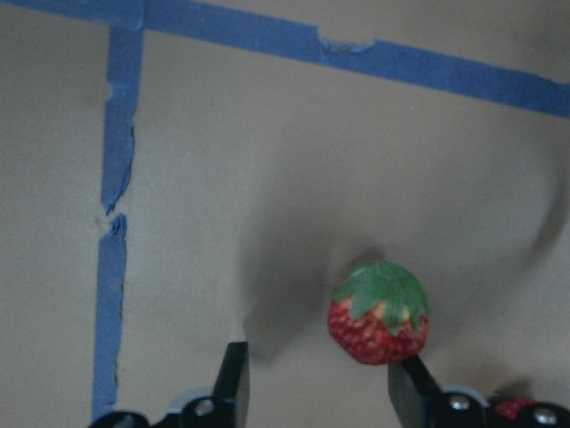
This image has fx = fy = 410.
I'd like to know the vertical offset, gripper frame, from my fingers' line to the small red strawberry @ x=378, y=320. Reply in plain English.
Just 1.2 inches up.
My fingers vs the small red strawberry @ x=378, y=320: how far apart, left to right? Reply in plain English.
Looks like 0.6 inches right.
